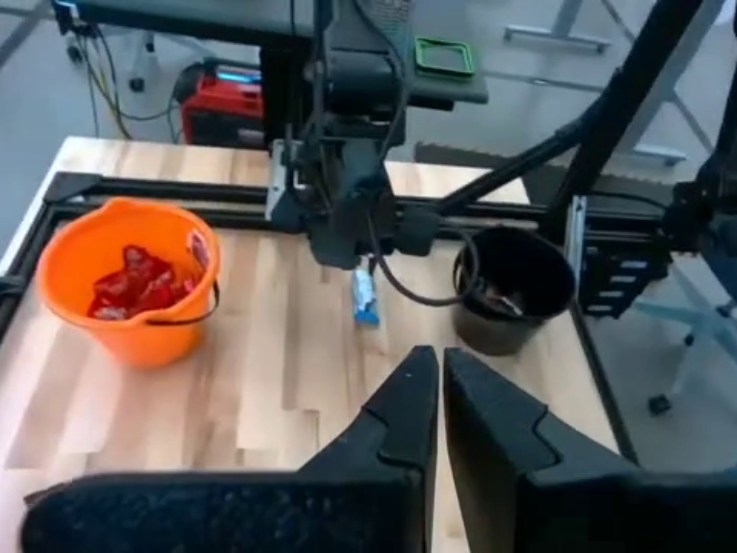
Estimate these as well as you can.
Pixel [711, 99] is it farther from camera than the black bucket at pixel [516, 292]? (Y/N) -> Y.
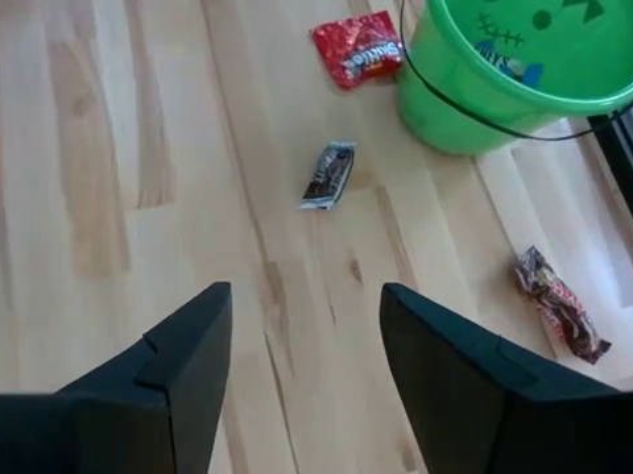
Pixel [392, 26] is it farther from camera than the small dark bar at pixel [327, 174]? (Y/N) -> Y.
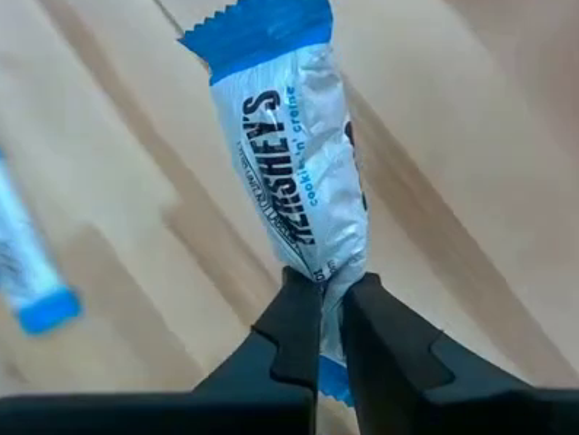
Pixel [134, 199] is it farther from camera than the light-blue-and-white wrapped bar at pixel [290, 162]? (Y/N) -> Y.
